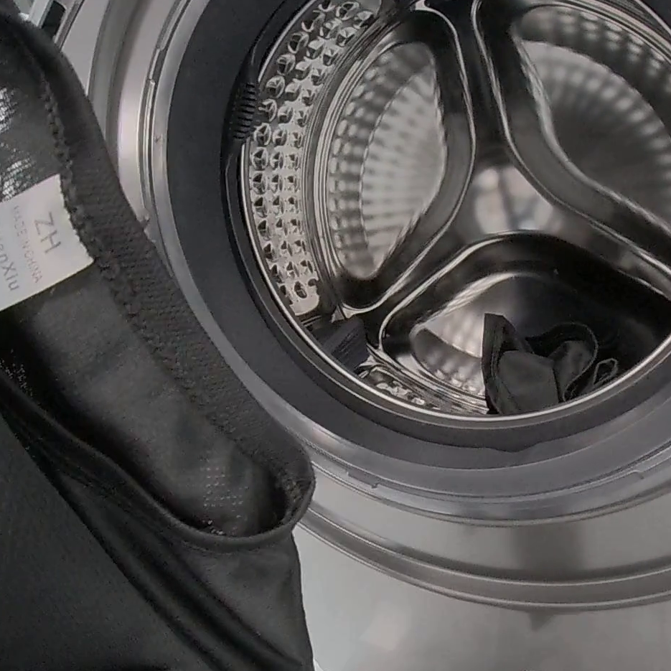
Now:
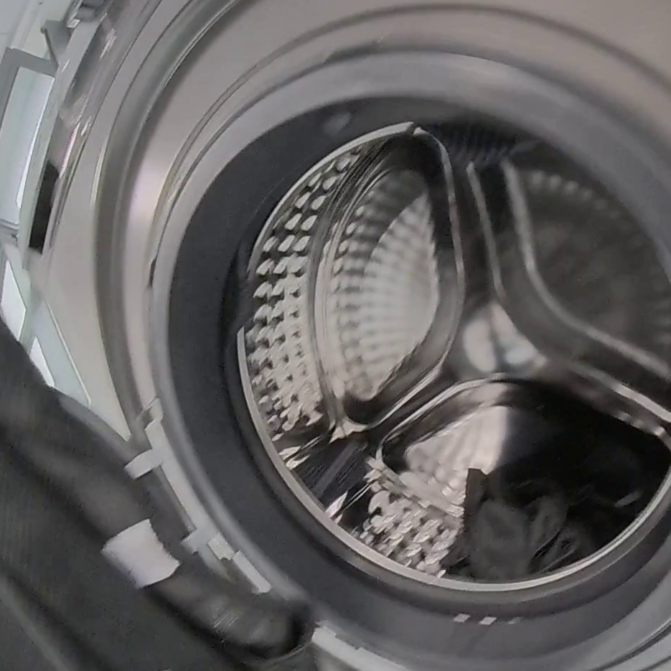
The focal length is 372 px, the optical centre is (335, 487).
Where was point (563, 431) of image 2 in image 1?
[583, 295]
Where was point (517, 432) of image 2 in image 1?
[534, 296]
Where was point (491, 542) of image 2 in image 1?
[517, 389]
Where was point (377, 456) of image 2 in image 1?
[377, 342]
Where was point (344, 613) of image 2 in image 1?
[360, 445]
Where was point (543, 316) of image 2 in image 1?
[560, 177]
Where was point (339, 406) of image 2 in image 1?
[337, 289]
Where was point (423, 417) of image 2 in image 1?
[430, 290]
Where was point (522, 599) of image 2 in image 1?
[565, 420]
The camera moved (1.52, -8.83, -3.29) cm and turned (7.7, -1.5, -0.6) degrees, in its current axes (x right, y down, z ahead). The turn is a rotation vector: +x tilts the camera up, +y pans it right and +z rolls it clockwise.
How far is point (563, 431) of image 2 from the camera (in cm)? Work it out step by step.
Same point in image 1: (583, 295)
Lens distortion: too large to triangulate
Depth by eye ≈ 37.0 cm
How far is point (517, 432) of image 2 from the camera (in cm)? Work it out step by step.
Same point in image 1: (534, 296)
Lens distortion: too large to triangulate
Depth by eye ≈ 40.3 cm
